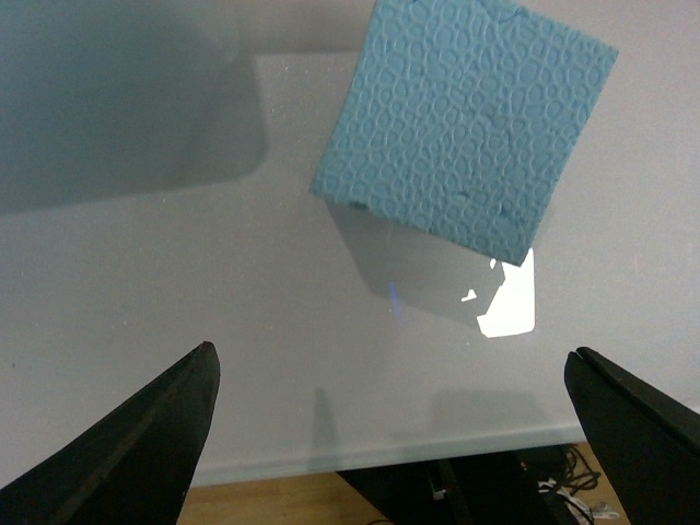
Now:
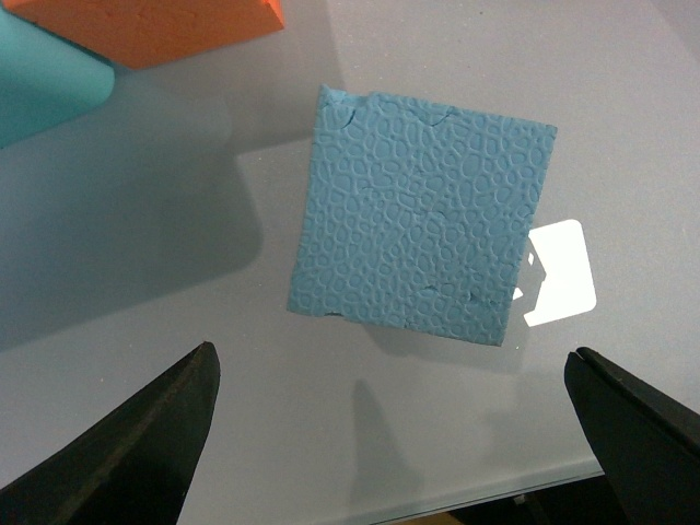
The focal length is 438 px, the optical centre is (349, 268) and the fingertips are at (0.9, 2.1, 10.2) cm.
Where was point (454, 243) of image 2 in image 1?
[495, 151]
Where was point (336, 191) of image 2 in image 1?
[387, 72]
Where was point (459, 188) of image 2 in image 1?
[512, 95]
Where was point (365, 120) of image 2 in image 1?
[432, 2]
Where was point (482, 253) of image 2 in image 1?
[522, 166]
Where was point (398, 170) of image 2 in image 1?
[455, 62]
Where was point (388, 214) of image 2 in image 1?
[436, 108]
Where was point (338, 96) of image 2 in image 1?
out of view
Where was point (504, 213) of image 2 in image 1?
[551, 130]
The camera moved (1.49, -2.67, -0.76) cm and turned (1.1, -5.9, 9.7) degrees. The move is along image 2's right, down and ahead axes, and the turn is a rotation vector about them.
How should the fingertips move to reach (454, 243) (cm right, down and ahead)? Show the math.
Same point in image 1: (495, 151)
Lens distortion: small
With the camera's turn undone = (495, 151) rotated by (-1.1, 5.9, -9.7) degrees = (524, 128)
Parallax in y = 128 - 243 = -115 px
Pixels from centre = 128 - 268 = -140 px
Depth = (focal length · move down - pixels from centre · move ahead) / parallax = (438 · (-2.67) - (-140) · (-0.76)) / (-115) = (-1169.46 - 106.4) / (-115) = -1275.86 / (-115) = 11.1 cm
Right of the camera = (x - centre x) · depth / focal length = (454 - 349) · 11.1 / 438 = 2.7 cm
Down from the camera = (y - centre y) · depth / focal length = (243 - 268) · 11.1 / 438 = -0.6 cm
From the fingertips = (right, down, depth) - fingertips = (2.7, -0.6, 11.1) - (0.9, 2.1, 10.2) = (1.8, -2.7, 0.9) cm
Between the fingers? no
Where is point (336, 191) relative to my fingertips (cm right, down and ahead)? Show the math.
Same point in image 1: (387, 72)
Lens distortion: small
With the camera's turn undone = (387, 72) rotated by (-1.1, 5.9, -9.7) degrees = (399, 73)
Parallax in y = 73 - 191 = -118 px
Pixels from centre = 73 - 268 = -195 px
Depth = (focal length · move down - pixels from centre · move ahead) / parallax = (438 · (-2.67) - (-195) · (-0.76)) / (-118) = (-1169.46 - 148.2) / (-118) = -1317.66 / (-118) = 11.2 cm
Right of the camera = (x - centre x) · depth / focal length = (336 - 349) · 11.2 / 438 = -0.3 cm
Down from the camera = (y - centre y) · depth / focal length = (191 - 268) · 11.2 / 438 = -2.0 cm
From the fingertips = (right, down, depth) - fingertips = (-0.3, -2.0, 11.2) - (0.9, 2.1, 10.2) = (-1.2, -4.1, 1.0) cm
Between the fingers? no
